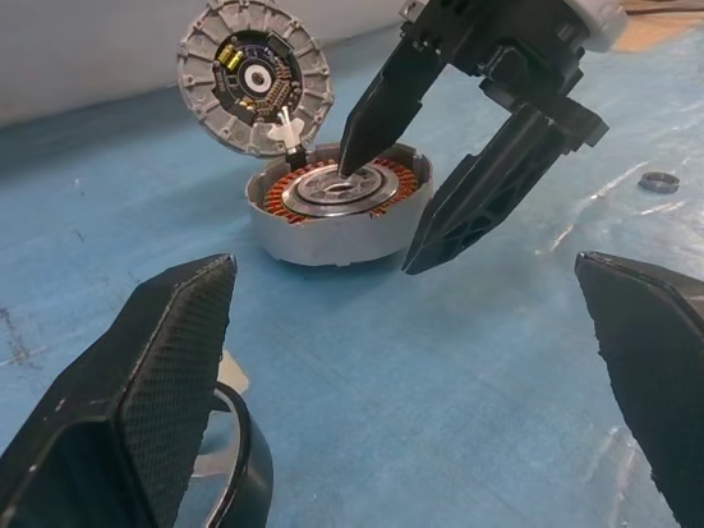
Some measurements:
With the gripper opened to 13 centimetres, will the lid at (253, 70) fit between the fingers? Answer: Yep.
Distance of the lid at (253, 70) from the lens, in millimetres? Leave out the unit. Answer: 270
